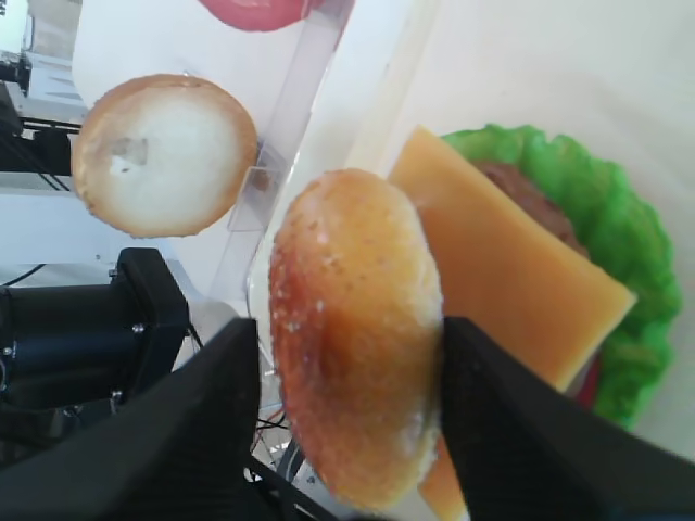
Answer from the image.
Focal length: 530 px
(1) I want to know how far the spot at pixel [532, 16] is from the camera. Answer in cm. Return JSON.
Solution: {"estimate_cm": 19.1}
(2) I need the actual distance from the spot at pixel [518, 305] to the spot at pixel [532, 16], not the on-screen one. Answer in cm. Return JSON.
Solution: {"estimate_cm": 11.4}
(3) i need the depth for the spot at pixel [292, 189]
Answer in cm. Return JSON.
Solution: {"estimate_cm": 26.3}
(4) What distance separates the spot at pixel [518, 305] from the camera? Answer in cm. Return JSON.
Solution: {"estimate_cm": 13.6}
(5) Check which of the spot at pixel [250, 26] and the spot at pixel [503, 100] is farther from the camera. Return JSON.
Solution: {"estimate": "spot at pixel [250, 26]"}
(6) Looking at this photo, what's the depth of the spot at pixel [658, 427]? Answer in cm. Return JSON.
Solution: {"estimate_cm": 16.1}
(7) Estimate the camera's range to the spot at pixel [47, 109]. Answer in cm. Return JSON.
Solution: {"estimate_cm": 105.8}
